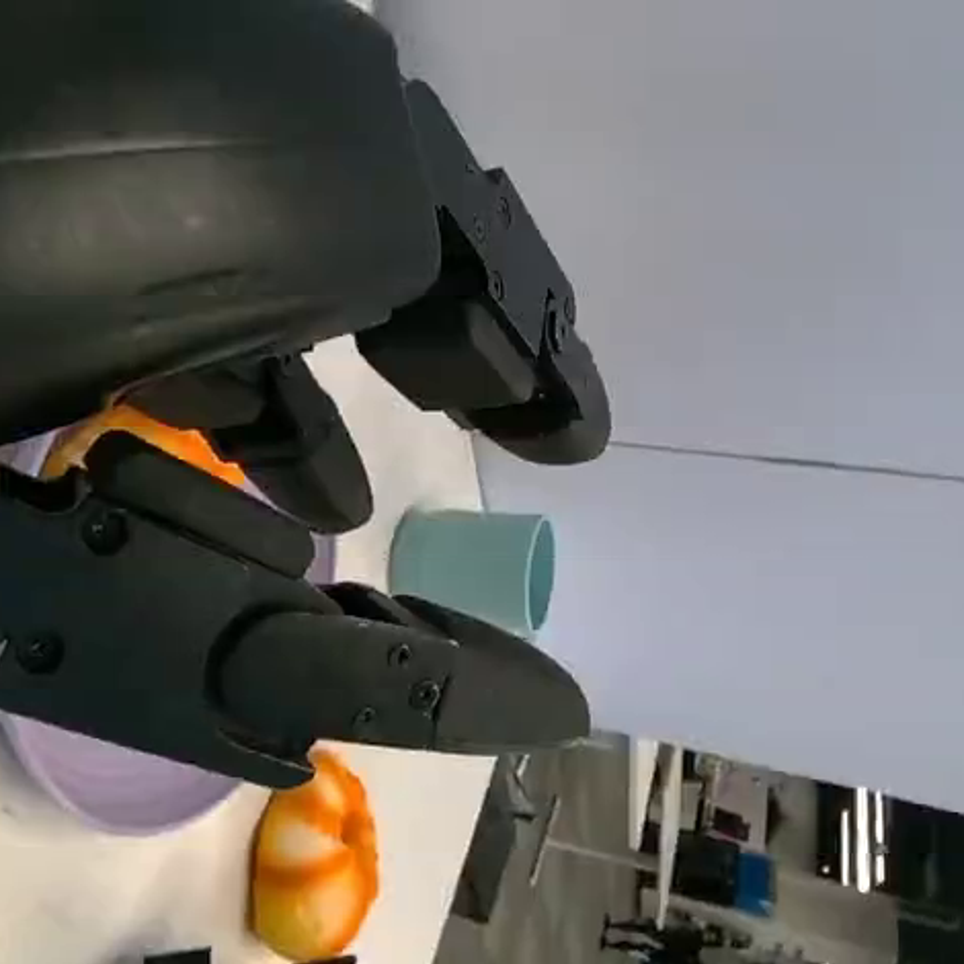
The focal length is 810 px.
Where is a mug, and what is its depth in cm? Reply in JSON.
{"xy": [483, 571], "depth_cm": 50.9}
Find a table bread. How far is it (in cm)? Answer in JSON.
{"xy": [312, 882], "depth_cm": 39.4}
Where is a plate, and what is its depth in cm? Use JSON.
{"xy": [111, 780], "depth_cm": 29.9}
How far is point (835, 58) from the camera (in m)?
0.399
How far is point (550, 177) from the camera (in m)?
0.500
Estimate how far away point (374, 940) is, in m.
0.559
